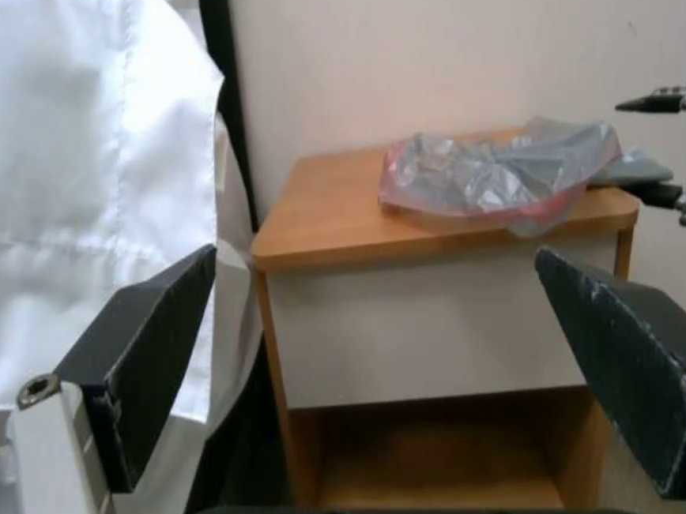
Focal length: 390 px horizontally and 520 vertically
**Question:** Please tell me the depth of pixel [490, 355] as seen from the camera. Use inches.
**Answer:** 16.9

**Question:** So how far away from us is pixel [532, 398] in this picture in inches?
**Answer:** 26.0

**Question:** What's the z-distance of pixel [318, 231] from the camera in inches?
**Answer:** 16.6

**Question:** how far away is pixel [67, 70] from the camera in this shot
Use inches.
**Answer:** 5.2

